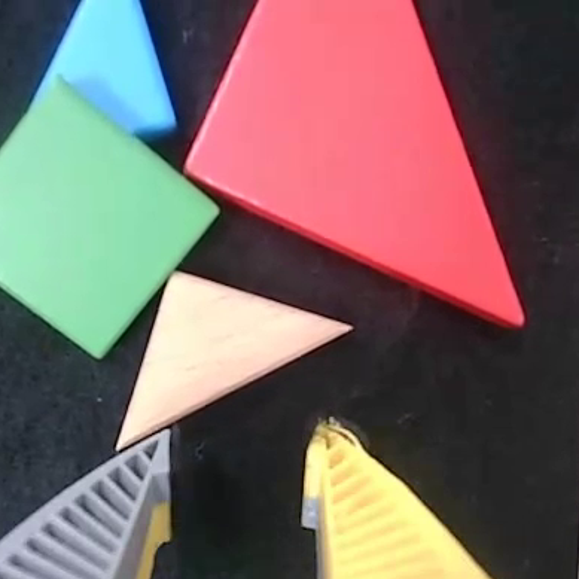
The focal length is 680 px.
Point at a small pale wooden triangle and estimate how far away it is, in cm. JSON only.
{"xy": [222, 350], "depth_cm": 12.3}
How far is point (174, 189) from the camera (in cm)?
11.8
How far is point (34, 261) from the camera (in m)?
0.120
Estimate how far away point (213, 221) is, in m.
0.131
